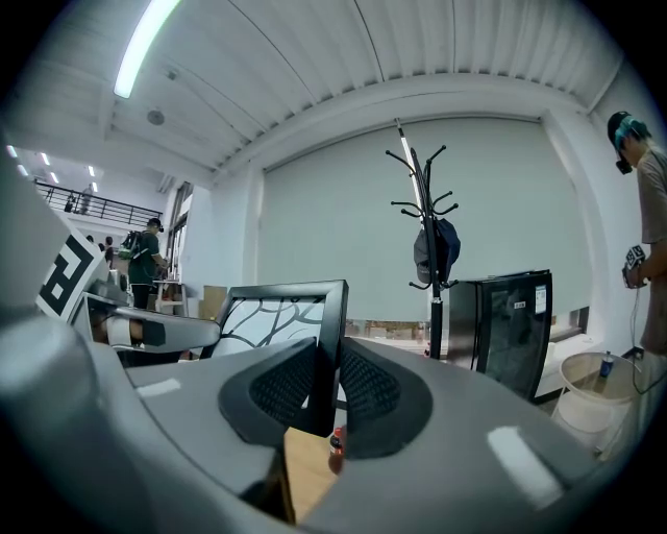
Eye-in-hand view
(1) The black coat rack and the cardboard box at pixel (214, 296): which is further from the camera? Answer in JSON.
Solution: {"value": "cardboard box"}
